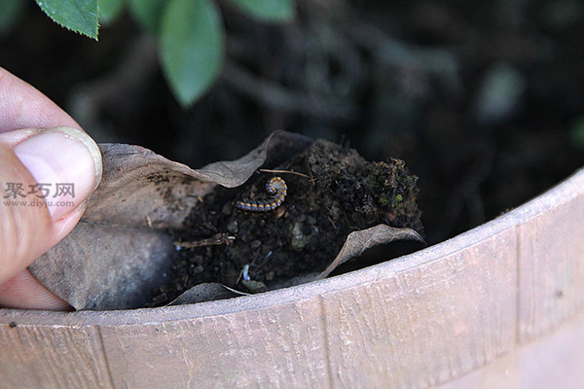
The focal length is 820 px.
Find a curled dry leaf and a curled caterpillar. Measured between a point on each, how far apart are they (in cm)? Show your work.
Curled dry leaf: pixel (164, 207), depth ≈ 13.6 cm
Curled caterpillar: pixel (269, 202), depth ≈ 13.2 cm
Difference in the image plane ≈ 1.7 cm
Depth difference = 13.6 − 13.2 = 0.4 cm
Straight-line distance = √(difference in the image plane² + depth difference²) = √(1.7² + 0.4²) = 1.7 cm
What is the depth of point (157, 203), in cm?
13.5
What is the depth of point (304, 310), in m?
0.12
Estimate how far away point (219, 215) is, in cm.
13.7
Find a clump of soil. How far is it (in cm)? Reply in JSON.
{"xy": [293, 224], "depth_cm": 13.3}
